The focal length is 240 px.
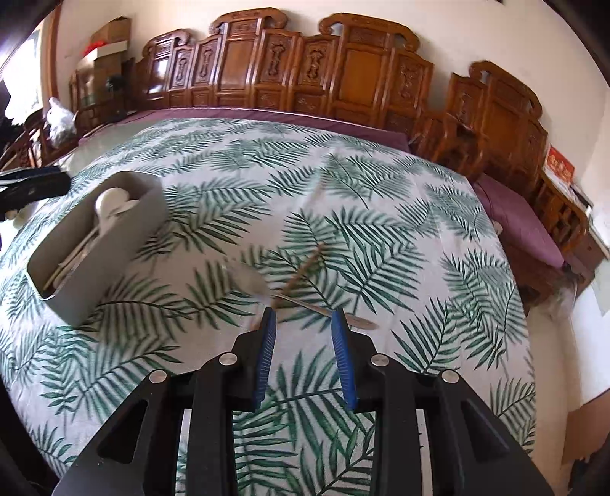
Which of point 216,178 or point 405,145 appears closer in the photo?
point 216,178

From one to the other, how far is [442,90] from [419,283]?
1205 mm

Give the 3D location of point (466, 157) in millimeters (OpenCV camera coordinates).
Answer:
(558, -345, 608)

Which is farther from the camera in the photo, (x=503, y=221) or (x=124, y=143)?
(x=503, y=221)

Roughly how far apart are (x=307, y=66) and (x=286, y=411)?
1.348 meters

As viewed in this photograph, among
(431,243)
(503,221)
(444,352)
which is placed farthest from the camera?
(503,221)

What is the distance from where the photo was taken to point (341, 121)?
1001mm

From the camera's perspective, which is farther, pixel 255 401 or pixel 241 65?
pixel 241 65

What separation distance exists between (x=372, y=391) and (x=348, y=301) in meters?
0.154

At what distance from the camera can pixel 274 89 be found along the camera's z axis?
1.028m

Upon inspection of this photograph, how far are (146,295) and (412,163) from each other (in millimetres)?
565

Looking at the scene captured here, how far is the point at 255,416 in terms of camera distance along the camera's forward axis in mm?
141

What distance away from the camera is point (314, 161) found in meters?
0.409

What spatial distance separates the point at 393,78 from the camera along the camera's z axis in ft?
2.765

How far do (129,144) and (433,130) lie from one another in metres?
0.971

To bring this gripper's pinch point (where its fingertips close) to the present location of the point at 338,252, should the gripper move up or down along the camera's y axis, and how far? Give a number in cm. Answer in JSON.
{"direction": "up", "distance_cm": 4.2}

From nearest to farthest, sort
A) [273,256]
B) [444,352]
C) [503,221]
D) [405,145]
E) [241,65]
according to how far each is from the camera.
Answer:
[444,352] < [273,256] < [503,221] < [405,145] < [241,65]

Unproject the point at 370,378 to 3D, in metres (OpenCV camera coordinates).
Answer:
(0.023, 0.041, 0.071)

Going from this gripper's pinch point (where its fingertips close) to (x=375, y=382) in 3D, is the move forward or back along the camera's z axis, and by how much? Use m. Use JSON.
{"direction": "back", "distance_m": 0.060}

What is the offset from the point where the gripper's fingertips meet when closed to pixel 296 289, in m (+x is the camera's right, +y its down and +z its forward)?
(-0.008, -0.006, 0.092)

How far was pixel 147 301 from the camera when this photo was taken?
19.1 centimetres

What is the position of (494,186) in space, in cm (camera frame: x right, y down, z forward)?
(88.5, -33.1, 78.2)

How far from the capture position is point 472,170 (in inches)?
21.48

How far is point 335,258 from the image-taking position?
25.4 centimetres

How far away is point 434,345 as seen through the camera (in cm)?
19.1

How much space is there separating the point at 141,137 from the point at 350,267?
67.8cm

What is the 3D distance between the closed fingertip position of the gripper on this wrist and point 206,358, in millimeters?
99
